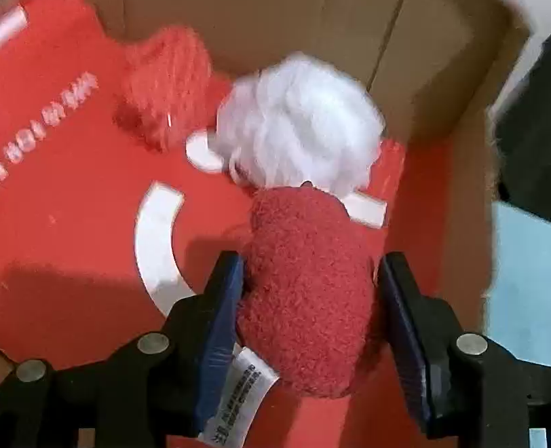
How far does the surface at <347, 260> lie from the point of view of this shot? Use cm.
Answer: 11 centimeters
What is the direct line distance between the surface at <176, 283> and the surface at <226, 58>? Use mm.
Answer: 179 millimeters
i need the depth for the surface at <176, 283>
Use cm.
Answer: 21 centimeters
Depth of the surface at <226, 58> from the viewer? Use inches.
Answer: 12 inches
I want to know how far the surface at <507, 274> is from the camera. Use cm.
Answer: 25 centimeters
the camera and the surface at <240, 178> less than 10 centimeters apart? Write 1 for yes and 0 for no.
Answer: 0
